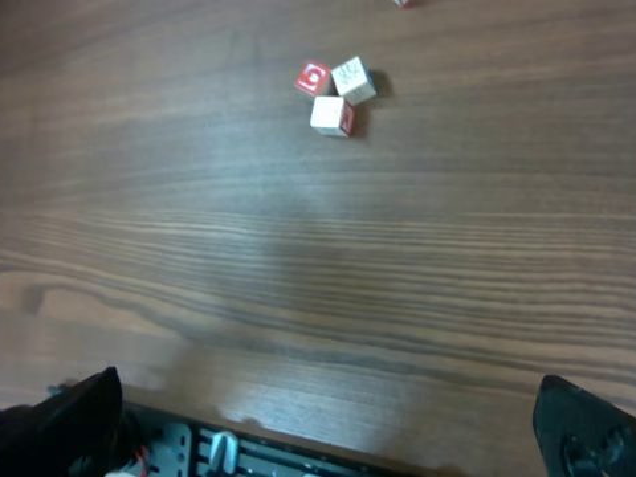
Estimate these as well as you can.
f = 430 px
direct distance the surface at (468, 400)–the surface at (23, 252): 63.9 centimetres.
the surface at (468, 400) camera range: 35.8 centimetres.
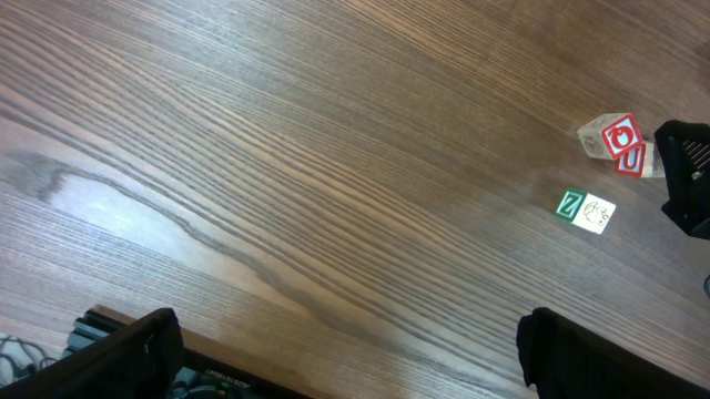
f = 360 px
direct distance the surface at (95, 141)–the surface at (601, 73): 45.2 centimetres.
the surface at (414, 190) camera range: 33.4 centimetres.
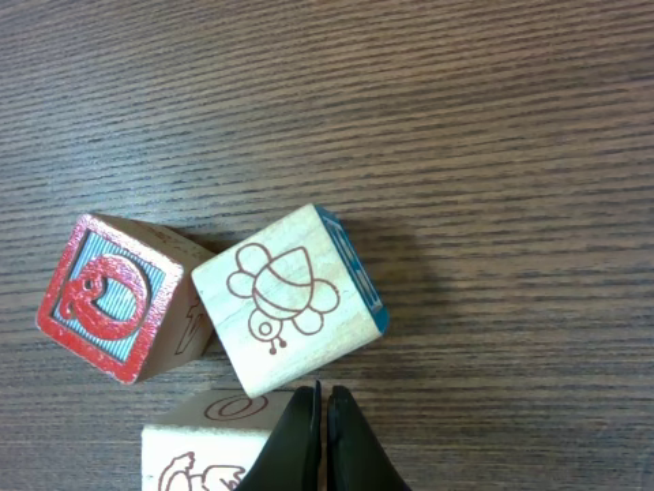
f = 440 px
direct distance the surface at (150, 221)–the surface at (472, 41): 10.1 centimetres.
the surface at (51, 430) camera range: 13.3 centimetres.
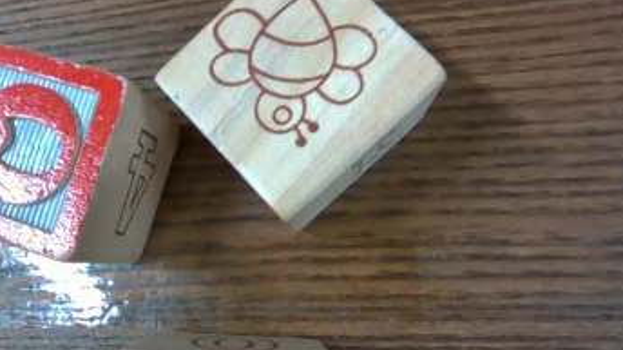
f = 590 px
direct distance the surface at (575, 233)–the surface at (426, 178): 2.6 centimetres.
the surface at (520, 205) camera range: 11.0 centimetres.
